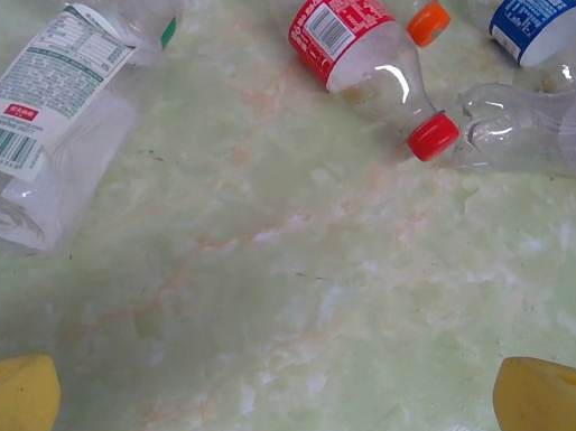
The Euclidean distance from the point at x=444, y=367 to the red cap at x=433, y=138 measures 13.8 centimetres.
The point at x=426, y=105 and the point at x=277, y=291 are 16.0 centimetres apart.
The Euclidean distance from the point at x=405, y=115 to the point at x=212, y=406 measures 21.9 centimetres.
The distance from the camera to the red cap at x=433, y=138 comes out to 27.6 centimetres.
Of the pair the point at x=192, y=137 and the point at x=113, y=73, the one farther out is the point at x=192, y=137.
